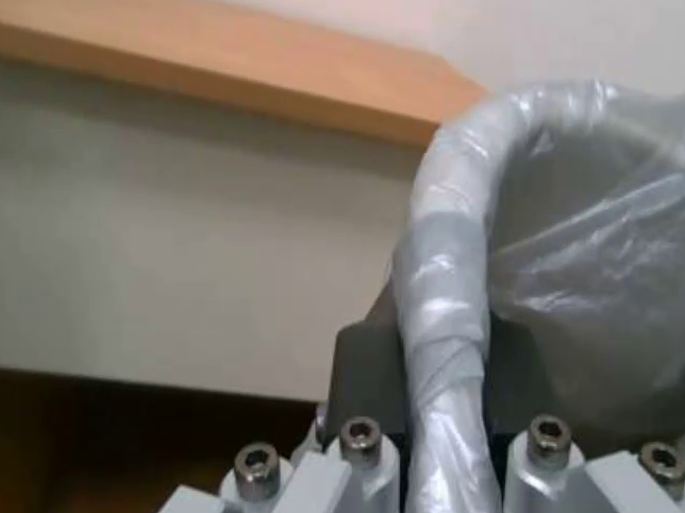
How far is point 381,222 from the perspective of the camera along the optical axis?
0.328 m

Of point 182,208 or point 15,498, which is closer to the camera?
point 182,208

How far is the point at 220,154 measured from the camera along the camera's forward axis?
1.010 feet

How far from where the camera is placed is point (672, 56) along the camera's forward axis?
0.645 meters

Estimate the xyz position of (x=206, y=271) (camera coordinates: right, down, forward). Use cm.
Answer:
(-8.3, 0.7, 33.0)

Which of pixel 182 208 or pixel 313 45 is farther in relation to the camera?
pixel 313 45

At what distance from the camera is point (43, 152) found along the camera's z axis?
30.3cm

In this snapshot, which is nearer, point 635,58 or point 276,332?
point 276,332

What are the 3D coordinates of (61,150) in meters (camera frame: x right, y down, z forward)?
(-0.156, -0.044, 0.303)

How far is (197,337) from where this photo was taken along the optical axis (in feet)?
1.125

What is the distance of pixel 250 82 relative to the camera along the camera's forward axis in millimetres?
278

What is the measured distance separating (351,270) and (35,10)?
0.697 feet

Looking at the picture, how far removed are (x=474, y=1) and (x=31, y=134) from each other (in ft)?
1.586

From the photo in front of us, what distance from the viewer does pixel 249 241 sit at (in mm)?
326

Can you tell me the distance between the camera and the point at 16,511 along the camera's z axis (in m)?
0.472

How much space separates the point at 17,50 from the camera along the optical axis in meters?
0.268

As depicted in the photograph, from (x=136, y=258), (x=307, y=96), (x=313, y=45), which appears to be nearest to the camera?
(x=307, y=96)

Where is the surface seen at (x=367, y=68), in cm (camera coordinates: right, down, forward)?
(2.1, -11.0, 41.6)

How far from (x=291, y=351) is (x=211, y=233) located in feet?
0.260

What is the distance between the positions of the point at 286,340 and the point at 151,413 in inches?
15.19

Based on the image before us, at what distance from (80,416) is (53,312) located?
1.094 feet

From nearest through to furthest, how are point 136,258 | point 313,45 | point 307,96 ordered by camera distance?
point 307,96 < point 136,258 < point 313,45

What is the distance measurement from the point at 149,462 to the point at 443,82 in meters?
0.450
